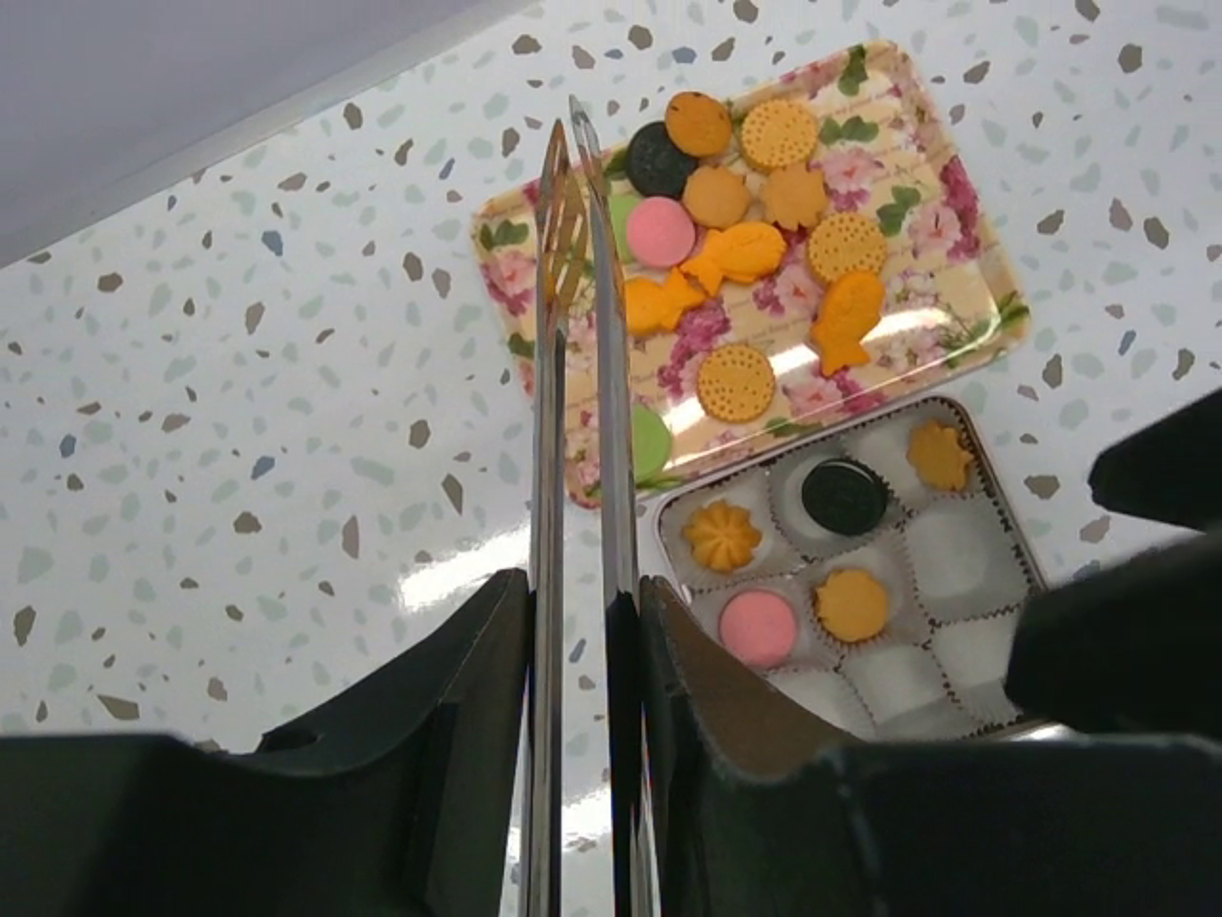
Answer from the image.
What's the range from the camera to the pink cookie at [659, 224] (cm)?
The pink cookie at [659, 224] sits about 45.9 centimeters away.
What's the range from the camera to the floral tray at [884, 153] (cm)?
The floral tray at [884, 153] sits about 46.4 centimeters away.
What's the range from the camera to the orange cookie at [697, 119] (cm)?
The orange cookie at [697, 119] sits about 45.9 centimeters away.
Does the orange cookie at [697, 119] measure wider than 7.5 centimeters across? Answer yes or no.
no
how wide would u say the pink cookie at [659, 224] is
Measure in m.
That'd be about 0.041 meters.
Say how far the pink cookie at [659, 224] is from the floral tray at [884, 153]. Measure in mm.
Approximately 149 millimeters.
